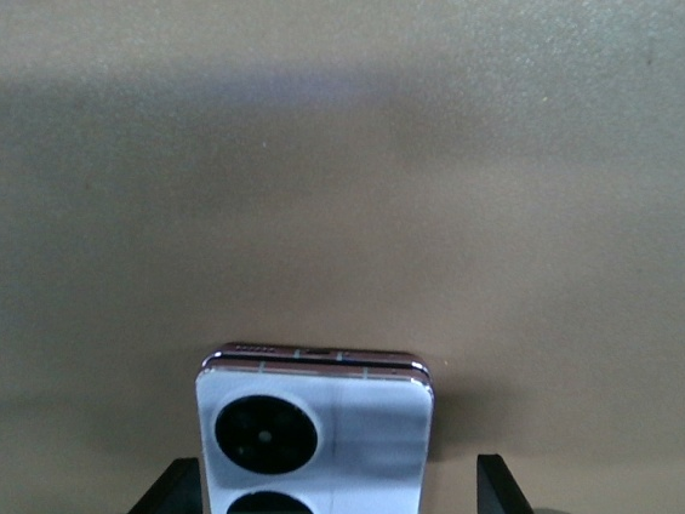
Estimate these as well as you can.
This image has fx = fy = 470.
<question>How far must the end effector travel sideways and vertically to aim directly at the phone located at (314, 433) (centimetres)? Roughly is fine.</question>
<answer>1 centimeter left, 2 centimeters up.</answer>
